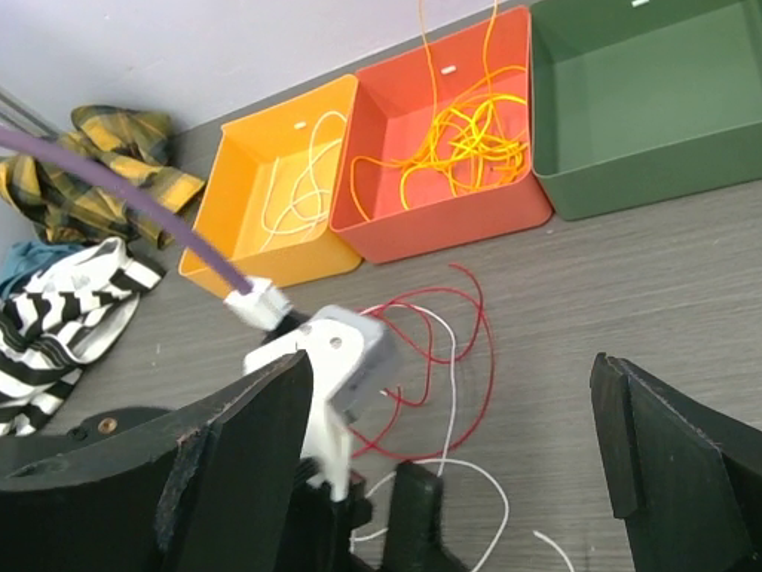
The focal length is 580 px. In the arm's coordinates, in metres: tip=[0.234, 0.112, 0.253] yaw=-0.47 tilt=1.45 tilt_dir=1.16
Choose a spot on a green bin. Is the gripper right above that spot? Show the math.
Green bin: pixel (673, 89)
Where the gripper would land: (649, 537)
Offset right in the image ≈ 0.079 m
Offset up in the image ≈ 0.342 m
Image right, in the arm's axes = (cos(yaw), sin(yaw)) = (cos(-0.47), sin(-0.47)) = (0.892, -0.453)
Image up, in the arm's axes = (-sin(yaw), cos(yaw)) = (0.453, 0.892)
Move = offset right * image right + offset up * image up = 0.079 * (0.892, -0.453) + 0.342 * (0.453, 0.892) = (0.225, 0.269) m
Goal = tip + move = (0.234, 0.112) + (0.225, 0.269) = (0.459, 0.381) m
Length of the move = sqrt(0.225^2 + 0.269^2) = 0.351 m
Lined up (within 0.02 m)? 0.351 >= 0.02, so no
